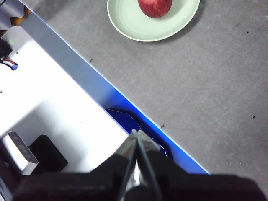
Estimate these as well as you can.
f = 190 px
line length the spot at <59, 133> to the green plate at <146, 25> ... 31 centimetres.
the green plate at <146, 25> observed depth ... 42 centimetres.
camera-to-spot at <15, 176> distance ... 28 centimetres.
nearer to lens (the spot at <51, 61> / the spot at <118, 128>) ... The spot at <118, 128>.
